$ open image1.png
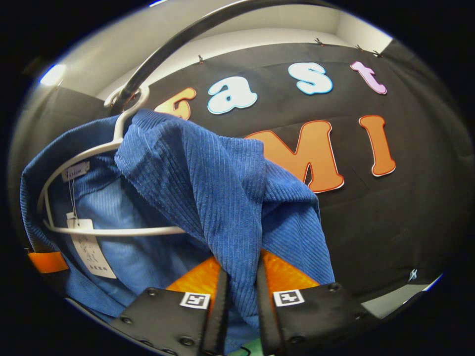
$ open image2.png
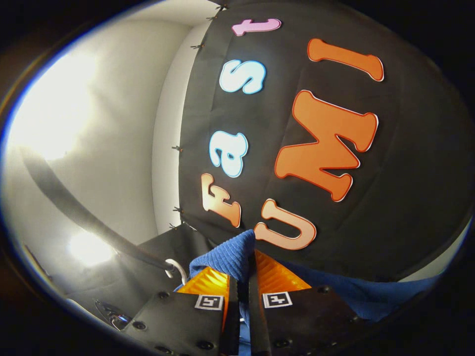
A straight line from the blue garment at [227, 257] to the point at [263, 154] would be 567 mm long.
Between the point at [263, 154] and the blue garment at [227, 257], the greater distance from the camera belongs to the point at [263, 154].
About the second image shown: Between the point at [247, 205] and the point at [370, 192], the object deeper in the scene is the point at [247, 205].
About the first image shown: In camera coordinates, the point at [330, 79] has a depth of 519 mm.
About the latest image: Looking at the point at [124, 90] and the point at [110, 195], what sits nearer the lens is the point at [124, 90].
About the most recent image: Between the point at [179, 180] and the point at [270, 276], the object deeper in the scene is the point at [179, 180].
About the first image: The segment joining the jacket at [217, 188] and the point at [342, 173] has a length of 597 mm.
